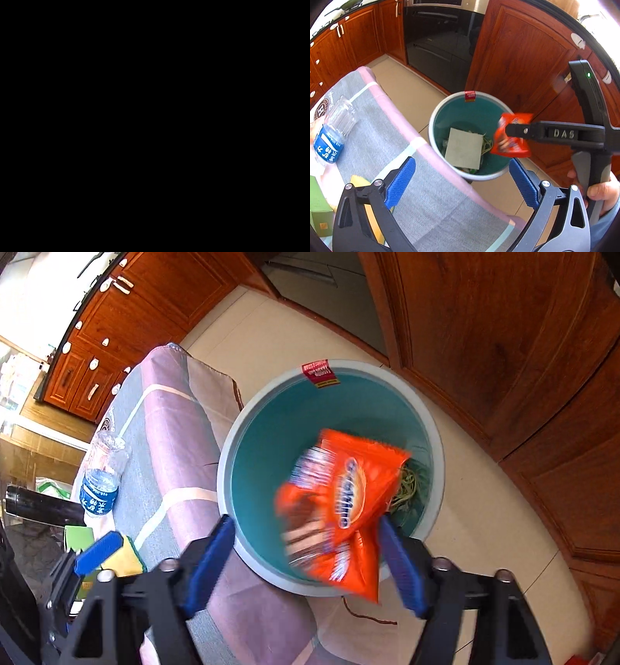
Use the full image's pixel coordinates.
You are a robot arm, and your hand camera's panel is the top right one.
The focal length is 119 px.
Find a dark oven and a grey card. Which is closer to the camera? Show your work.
Dark oven: pixel (441, 44), depth: about 50.6 cm
Grey card: pixel (463, 148), depth: about 44.4 cm
Compare the depths: 44.4 < 50.6
Answer: grey card
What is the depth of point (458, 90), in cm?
68.2
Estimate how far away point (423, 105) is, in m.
0.803
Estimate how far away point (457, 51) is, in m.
0.483
